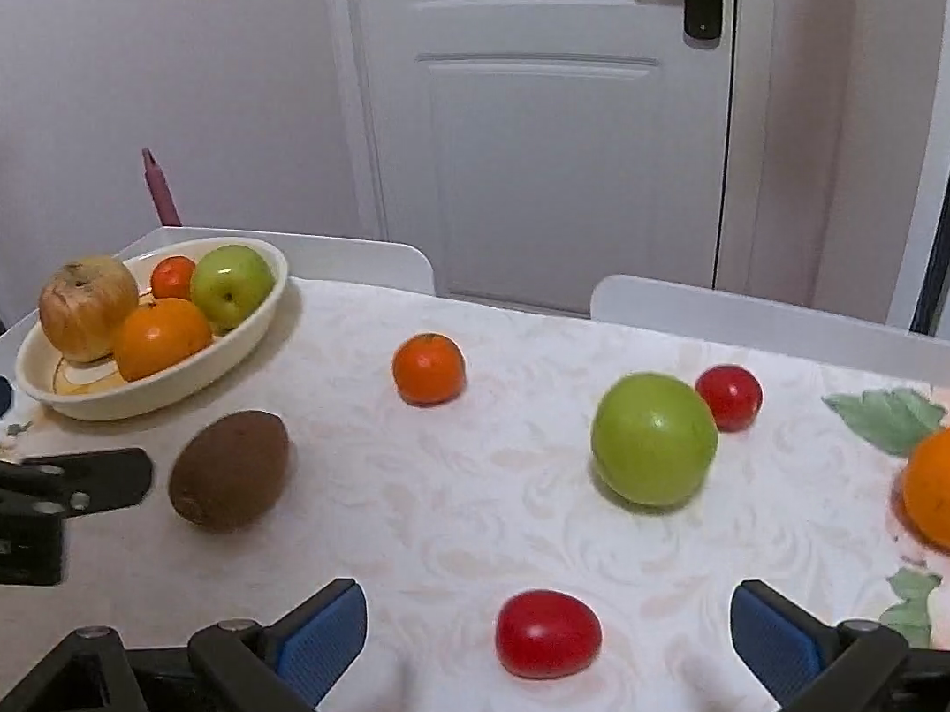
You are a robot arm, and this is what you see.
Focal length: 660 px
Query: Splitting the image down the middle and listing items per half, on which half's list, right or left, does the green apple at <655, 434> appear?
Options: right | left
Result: right
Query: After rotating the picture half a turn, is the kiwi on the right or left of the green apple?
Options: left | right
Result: right
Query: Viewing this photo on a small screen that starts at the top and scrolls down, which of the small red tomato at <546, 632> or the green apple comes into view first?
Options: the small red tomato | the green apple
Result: the green apple
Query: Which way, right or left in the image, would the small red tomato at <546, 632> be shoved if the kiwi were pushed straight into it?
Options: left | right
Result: right
